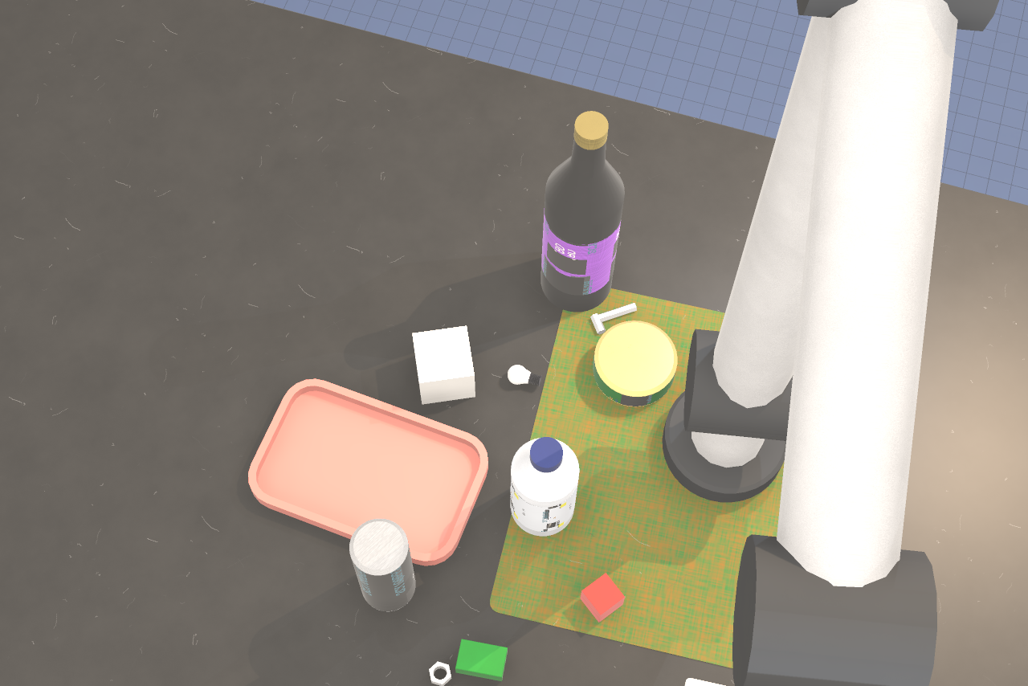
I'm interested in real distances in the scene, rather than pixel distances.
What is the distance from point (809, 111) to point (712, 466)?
58.2 centimetres

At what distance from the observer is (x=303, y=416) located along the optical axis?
5.028ft

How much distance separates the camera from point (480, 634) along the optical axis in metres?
1.443

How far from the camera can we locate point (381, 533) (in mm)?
1345

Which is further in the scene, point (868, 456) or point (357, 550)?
point (357, 550)

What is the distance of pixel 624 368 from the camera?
1.522 meters

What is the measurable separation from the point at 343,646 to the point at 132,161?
0.599 meters

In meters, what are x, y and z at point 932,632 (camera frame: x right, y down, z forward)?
(0.234, 0.162, 0.840)

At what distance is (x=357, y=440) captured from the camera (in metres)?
1.522

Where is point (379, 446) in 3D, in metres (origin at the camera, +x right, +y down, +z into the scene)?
(-0.136, 0.105, 1.520)

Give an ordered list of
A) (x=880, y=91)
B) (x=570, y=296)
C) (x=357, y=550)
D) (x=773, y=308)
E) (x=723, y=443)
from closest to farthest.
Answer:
(x=880, y=91) < (x=773, y=308) < (x=357, y=550) < (x=723, y=443) < (x=570, y=296)

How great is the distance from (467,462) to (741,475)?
10.79 inches

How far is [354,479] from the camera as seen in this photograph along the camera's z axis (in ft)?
4.936

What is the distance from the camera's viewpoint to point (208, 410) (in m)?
1.538

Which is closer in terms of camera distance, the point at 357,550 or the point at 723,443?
the point at 357,550

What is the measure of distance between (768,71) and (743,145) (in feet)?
2.782

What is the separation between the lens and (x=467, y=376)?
4.906 feet
